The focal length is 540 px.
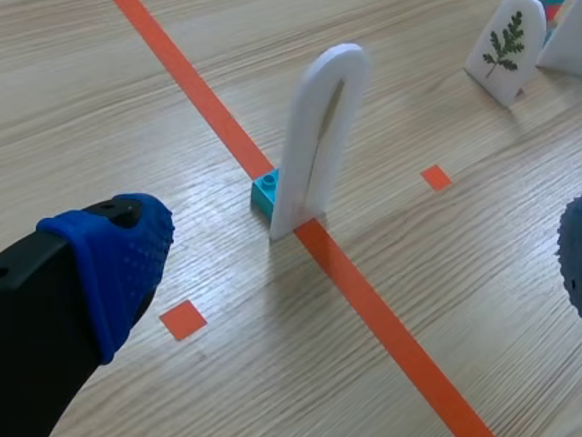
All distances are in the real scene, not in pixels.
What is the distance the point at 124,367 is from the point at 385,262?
0.571 feet

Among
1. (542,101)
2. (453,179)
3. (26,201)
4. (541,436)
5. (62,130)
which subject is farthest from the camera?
(542,101)

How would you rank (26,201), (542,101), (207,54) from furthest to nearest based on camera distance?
(542,101) → (207,54) → (26,201)

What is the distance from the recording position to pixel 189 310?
32.8cm

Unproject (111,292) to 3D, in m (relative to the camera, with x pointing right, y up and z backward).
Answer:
(-0.032, -0.013, -0.099)

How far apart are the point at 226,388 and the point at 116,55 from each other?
280 mm

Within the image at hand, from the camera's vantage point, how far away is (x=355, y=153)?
416 mm

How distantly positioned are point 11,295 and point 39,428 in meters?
0.023

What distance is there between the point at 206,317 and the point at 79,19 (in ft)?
0.937

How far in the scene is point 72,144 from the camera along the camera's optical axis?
1.256ft

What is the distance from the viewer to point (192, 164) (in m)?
0.387

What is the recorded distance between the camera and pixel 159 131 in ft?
1.311

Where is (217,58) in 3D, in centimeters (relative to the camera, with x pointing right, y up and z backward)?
(-6.1, 13.4, -45.2)

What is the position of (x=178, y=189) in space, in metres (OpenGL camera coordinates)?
(-0.076, 0.020, -0.374)

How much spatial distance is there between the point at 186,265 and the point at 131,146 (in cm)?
10.3

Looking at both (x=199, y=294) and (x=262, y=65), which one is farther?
(x=262, y=65)

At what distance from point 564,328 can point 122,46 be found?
0.397 meters

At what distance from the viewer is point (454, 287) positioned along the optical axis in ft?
1.192

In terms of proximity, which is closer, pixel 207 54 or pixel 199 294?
pixel 199 294

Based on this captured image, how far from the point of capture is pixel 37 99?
400mm

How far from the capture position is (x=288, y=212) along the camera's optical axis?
346mm

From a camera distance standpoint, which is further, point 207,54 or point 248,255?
point 207,54

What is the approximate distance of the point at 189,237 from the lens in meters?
0.355
